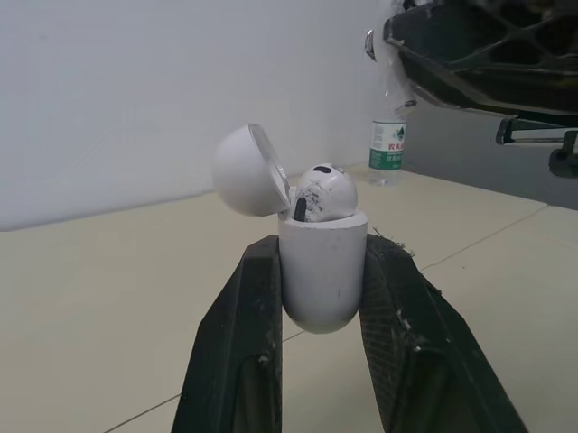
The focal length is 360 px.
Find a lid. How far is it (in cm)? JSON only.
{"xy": [249, 179], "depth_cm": 7.4}
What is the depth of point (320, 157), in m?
0.85
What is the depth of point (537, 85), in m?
0.07
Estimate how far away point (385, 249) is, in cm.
8.0
